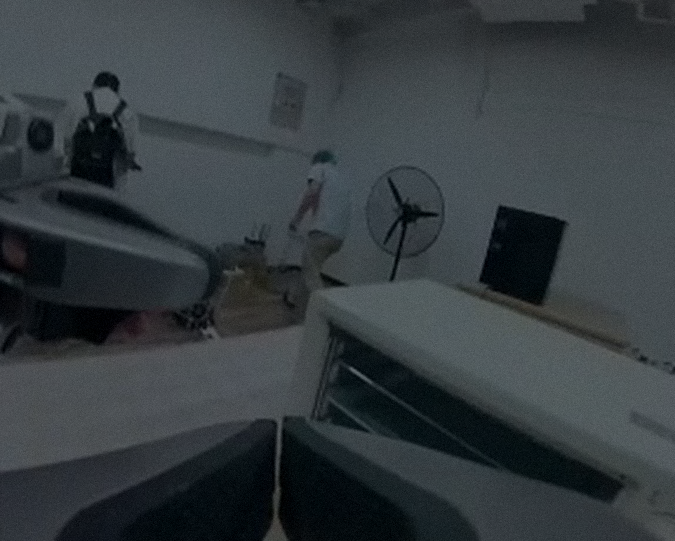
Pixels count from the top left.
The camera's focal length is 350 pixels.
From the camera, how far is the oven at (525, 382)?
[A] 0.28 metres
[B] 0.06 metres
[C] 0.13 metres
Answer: [A]
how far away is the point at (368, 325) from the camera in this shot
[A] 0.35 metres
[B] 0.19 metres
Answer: [A]
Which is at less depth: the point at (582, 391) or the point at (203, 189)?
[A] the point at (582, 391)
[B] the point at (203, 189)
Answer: [A]
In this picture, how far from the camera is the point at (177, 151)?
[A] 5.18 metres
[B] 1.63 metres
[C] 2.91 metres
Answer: [C]
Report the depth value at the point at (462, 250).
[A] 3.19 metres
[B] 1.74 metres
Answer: [A]
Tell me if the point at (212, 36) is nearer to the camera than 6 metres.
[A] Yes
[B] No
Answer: [A]
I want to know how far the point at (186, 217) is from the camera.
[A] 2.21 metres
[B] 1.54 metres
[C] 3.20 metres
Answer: [C]
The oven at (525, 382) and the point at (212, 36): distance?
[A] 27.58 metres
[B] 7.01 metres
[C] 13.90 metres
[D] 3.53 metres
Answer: [D]
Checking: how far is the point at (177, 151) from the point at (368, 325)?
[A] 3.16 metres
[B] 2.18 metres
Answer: [A]
